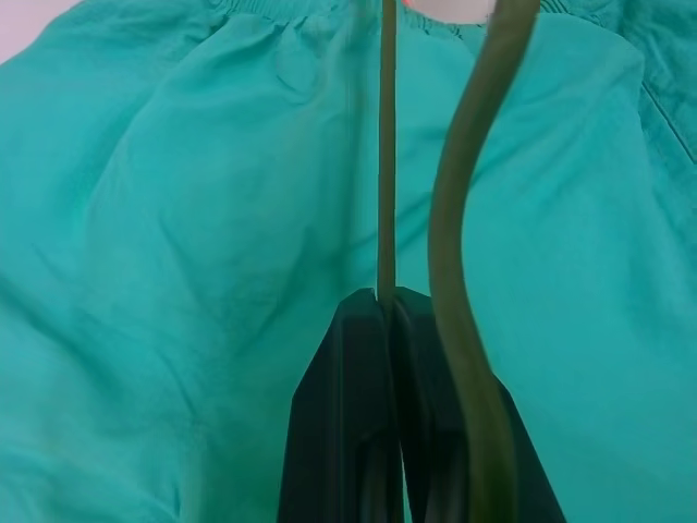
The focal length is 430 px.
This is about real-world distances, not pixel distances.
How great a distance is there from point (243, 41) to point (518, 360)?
0.188m

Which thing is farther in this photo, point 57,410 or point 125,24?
point 125,24

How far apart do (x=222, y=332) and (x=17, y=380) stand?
0.082 m

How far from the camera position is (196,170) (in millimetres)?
188

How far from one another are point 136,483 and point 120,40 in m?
0.210

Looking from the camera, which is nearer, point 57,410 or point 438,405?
point 438,405

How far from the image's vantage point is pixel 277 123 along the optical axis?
0.190m

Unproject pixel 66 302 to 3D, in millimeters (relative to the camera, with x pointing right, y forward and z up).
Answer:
(-120, 182, -17)

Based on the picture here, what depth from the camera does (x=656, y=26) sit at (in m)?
0.190

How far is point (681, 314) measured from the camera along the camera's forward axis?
166 millimetres

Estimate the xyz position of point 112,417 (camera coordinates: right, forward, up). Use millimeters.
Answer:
(-91, 164, -60)

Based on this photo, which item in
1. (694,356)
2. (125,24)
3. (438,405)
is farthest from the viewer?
(125,24)

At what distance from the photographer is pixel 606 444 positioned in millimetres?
157

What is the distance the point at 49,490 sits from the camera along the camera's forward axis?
156mm

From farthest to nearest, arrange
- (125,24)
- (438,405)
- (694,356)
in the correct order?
(125,24) > (694,356) > (438,405)

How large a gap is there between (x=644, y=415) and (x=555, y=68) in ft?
0.476

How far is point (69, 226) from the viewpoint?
0.196m

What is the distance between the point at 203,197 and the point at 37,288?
8.3cm

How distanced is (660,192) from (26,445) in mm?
272

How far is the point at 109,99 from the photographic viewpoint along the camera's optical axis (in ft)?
0.690

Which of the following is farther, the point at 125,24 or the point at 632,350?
the point at 125,24

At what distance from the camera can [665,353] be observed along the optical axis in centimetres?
16.4

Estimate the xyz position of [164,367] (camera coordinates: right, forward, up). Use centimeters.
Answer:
(-7.3, 17.1, -4.2)
